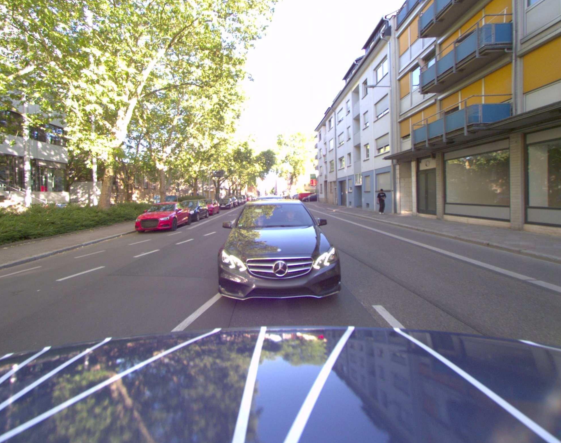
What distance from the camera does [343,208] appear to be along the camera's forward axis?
2654 cm

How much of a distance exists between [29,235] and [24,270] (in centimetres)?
345

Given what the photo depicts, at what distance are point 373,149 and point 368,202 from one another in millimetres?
4585

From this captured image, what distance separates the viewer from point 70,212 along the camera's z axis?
12317mm

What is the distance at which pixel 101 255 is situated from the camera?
795 centimetres

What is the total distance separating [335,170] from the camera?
3338 centimetres

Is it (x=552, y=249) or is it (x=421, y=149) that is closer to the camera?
(x=552, y=249)

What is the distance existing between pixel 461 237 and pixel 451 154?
4.93 metres

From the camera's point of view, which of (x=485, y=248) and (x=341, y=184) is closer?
(x=485, y=248)

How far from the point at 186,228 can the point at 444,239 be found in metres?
11.9

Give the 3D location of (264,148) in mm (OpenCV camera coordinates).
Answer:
(-3434, -14825, 50717)

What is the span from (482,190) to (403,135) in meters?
5.49

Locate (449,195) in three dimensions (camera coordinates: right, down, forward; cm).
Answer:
(827, -137, 1331)

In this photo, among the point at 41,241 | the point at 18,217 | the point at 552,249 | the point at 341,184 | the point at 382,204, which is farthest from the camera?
the point at 341,184

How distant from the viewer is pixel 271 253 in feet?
12.4

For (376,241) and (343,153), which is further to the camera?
(343,153)

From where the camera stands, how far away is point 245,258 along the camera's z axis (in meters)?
3.72

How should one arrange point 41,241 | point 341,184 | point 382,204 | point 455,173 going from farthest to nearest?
point 341,184
point 382,204
point 455,173
point 41,241

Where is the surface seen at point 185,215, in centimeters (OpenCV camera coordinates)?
(-532, -34, 1412)

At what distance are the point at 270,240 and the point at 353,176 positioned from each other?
23.9m

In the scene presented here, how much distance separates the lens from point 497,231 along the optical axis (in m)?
10.3

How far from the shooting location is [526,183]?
30.2 ft

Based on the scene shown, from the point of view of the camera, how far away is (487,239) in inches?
355
